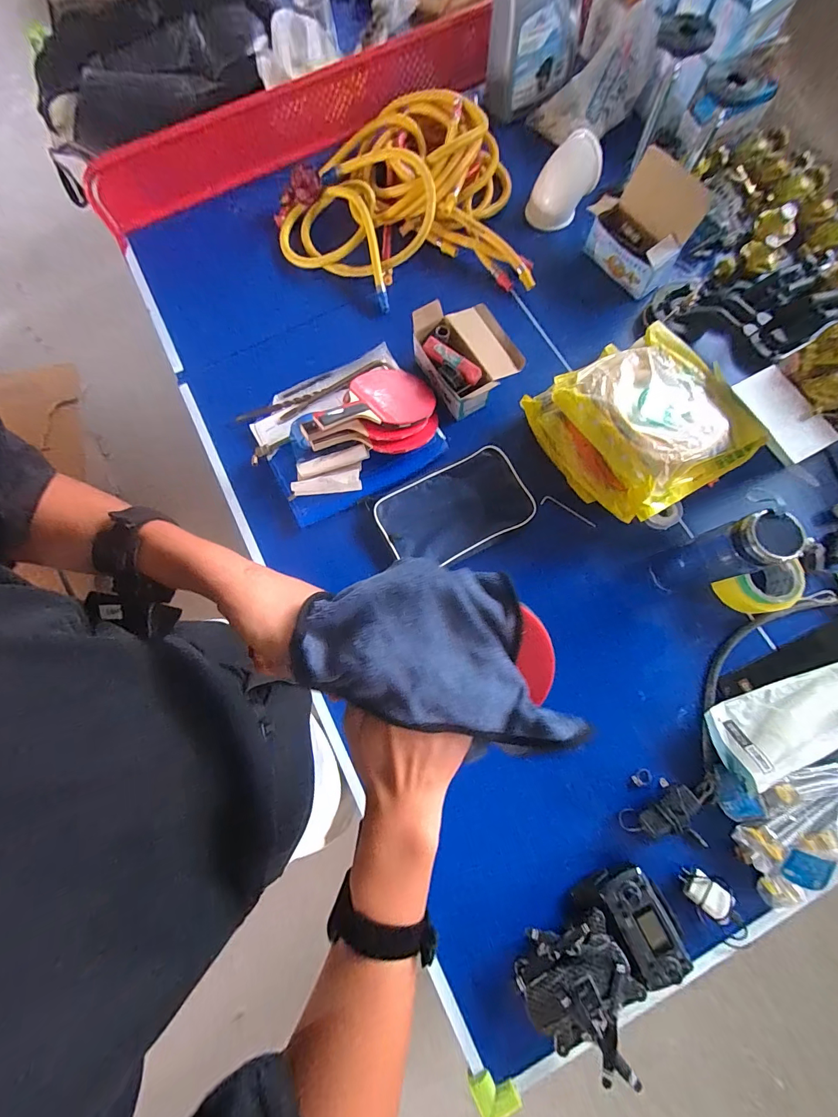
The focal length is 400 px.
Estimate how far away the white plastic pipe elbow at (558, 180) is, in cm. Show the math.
Opposite edges: (595, 136), (532, 228)
Actual size: about 24.5 cm
Apparent size = sqrt((595 - 532)^2 + (228 - 136)^2) = 112 px
Depth = focal length * actual size / apparent size = 400 * 24.5 / 112 = 87.5 cm
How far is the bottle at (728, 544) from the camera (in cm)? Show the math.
Opposite edges: (650, 574), (803, 529)
Actual size: about 24.3 cm
Apparent size = sqrt((803 - 650)^2 + (574 - 529)^2) = 159 px
Depth = focal length * actual size / apparent size = 400 * 24.3 / 159 = 61.1 cm
